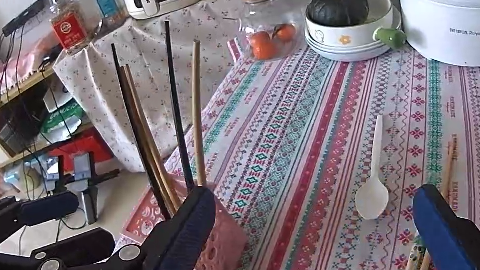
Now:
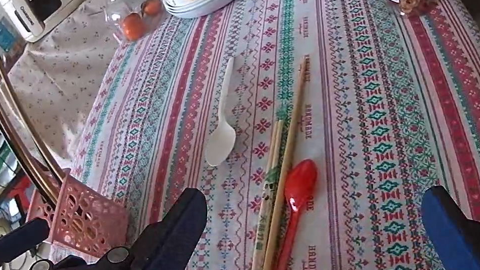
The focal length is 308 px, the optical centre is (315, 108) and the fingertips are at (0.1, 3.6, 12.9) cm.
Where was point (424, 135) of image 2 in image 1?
out of view
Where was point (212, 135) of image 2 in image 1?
[361, 188]
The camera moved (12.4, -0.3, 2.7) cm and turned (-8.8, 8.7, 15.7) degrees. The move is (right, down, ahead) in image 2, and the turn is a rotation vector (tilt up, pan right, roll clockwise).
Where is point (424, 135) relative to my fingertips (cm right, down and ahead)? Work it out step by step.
Same point in image 1: out of view, so can't triangulate
Estimated depth ≈ 25.6 cm
Right of the camera ≈ 9.5 cm
Down from the camera ≈ 2.3 cm
Offset = (right, down, depth) - fingertips = (9.5, 2.3, 25.6) - (0.1, 3.6, 12.9) = (9.4, -1.3, 12.7) cm
Is that point where the fingertips would close? no
